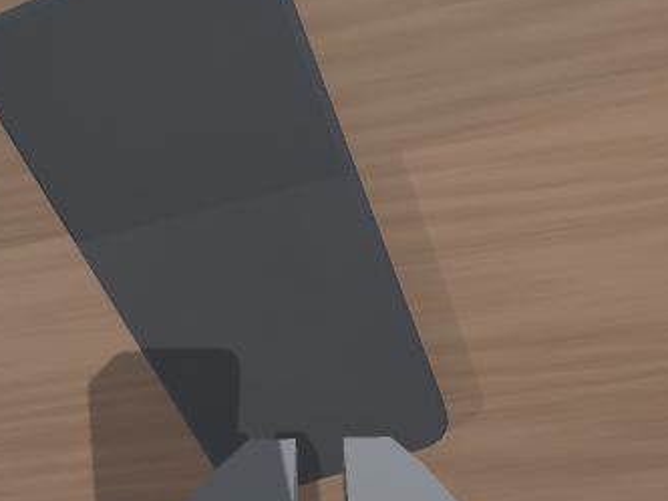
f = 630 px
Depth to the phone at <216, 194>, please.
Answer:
15.5 centimetres.
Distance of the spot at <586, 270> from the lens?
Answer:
It's 17.6 centimetres away.
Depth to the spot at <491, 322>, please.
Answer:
18.2 centimetres from the camera.
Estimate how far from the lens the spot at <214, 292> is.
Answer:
Close to 16.6 centimetres.
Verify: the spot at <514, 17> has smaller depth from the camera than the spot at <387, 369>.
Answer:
yes
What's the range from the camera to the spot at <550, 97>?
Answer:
Around 15.6 centimetres.
